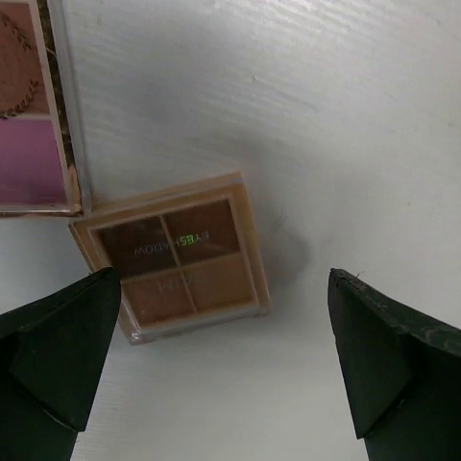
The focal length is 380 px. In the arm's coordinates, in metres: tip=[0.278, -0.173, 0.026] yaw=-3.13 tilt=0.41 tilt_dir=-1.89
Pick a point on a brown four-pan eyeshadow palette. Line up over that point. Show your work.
Brown four-pan eyeshadow palette: pixel (181, 258)
Where the gripper would land: (218, 256)
Gap right in the image ≈ -0.016 m
Gap up in the image ≈ 0.000 m
Image right, in the arm's axes = (cos(yaw), sin(yaw)) = (cos(-3.13), sin(-3.13)) = (-1.000, -0.012)
Image up, in the arm's axes = (-sin(yaw), cos(yaw)) = (0.012, -1.000)
Move = gap right · image right + gap up · image up = -0.016 · (-1.000, -0.012) + 0.000 · (0.012, -1.000) = (0.016, 0.000) m
Target = tip + move = (0.278, -0.173) + (0.016, 0.000) = (0.294, -0.173) m
Distance to move = √(0.016² + 0.000²) = 0.016 m
Already lined up (within 0.02 m)? 0.016 < 0.02, so yes
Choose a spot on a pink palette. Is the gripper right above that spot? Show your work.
Pink palette: pixel (3, 107)
Where the gripper would land: (218, 256)
Gap right in the image ≈ -0.070 m
Gap up in the image ≈ 0.064 m
Image right, in the arm's axes = (cos(yaw), sin(yaw)) = (cos(-3.13), sin(-3.13)) = (-1.000, -0.012)
Image up, in the arm's axes = (-sin(yaw), cos(yaw)) = (0.012, -1.000)
Move = gap right · image right + gap up · image up = -0.070 · (-1.000, -0.012) + 0.064 · (0.012, -1.000) = (0.071, -0.063) m
Target = tip + move = (0.278, -0.173) + (0.071, -0.063) = (0.349, -0.236) m
Distance to move = √(0.071² + (-0.063)²) = 0.095 m
Lined up (within 0.02 m)? 0.095 ≥ 0.02, so no
